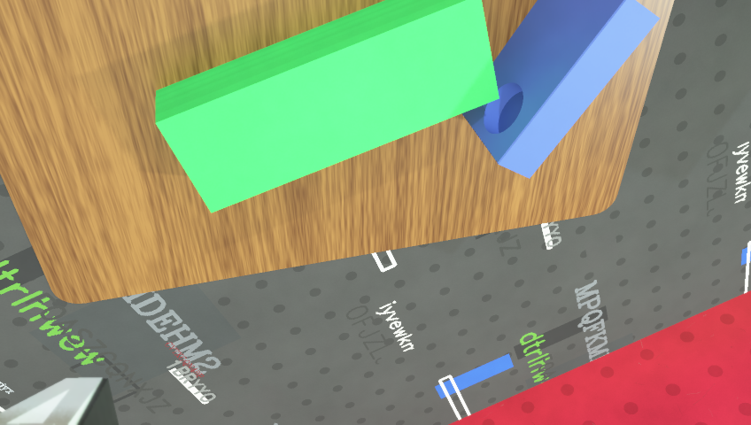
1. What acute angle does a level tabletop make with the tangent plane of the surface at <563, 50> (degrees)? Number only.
90
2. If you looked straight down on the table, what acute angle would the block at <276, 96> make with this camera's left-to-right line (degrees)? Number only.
16
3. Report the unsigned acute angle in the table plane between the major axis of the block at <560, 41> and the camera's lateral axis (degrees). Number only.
57
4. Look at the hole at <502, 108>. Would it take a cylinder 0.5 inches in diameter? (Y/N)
Y
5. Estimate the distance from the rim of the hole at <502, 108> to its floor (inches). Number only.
0.4
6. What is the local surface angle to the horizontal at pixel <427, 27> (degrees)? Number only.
0
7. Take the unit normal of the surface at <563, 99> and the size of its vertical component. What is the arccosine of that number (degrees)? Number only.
0
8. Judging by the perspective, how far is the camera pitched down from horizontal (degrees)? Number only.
49
